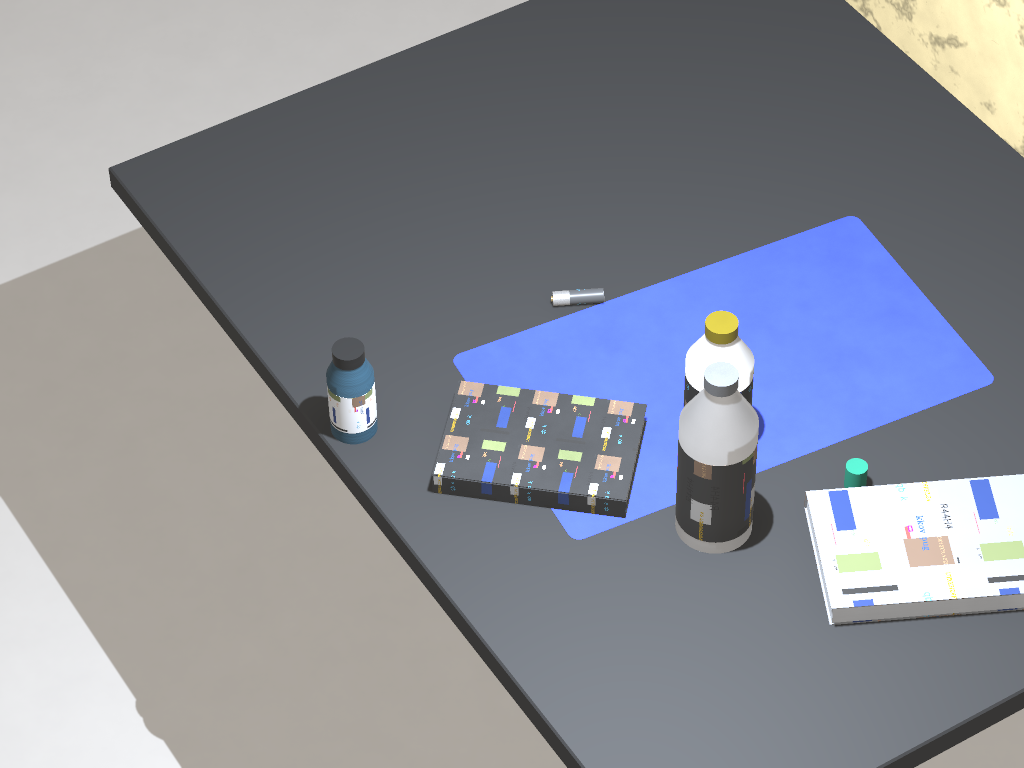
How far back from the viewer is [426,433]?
8.802 ft

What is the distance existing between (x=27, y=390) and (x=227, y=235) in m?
0.828

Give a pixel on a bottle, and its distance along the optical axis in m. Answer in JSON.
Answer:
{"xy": [351, 393], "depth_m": 2.626}

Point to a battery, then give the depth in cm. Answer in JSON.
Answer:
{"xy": [577, 296], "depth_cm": 279.0}

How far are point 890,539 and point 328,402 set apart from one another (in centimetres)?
53.3

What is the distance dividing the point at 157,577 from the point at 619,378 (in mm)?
884

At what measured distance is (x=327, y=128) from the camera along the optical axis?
2990mm

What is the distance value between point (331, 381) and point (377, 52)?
60.11 inches

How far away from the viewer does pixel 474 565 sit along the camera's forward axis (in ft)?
8.428

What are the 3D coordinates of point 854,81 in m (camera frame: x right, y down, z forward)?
(0.362, -0.320, 3.030)

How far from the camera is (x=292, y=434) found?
11.684 ft

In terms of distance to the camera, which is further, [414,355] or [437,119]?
[437,119]

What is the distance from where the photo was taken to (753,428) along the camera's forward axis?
248.8cm

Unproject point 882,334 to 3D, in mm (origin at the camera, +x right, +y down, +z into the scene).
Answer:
(357, -48, 2765)

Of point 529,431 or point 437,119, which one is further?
point 437,119

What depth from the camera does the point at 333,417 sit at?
2660mm

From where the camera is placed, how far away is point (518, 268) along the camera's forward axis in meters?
2.838

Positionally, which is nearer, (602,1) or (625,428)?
(625,428)

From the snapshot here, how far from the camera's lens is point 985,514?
2.571 meters
